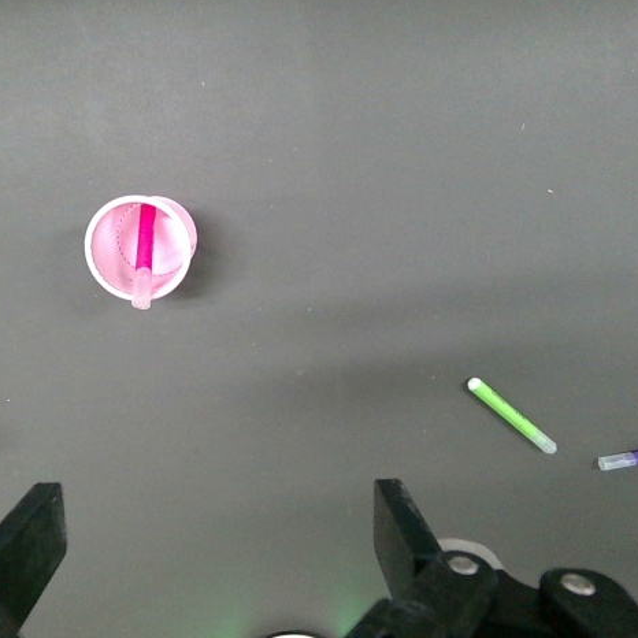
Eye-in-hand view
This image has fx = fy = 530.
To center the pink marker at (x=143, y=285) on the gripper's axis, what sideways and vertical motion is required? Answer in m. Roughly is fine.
left: 0.09 m, up: 0.06 m
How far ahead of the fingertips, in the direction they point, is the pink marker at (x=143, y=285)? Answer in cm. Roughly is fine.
about 30 cm
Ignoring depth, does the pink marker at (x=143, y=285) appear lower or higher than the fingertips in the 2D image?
higher
